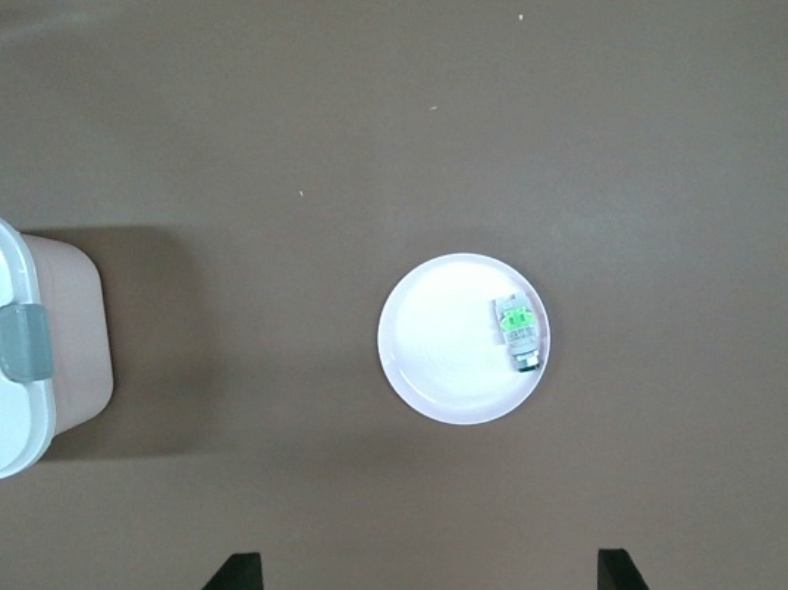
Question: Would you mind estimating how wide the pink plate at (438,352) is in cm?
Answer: 18.4 cm

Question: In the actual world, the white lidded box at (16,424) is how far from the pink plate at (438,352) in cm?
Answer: 38.4 cm

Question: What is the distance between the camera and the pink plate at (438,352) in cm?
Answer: 62.0 cm

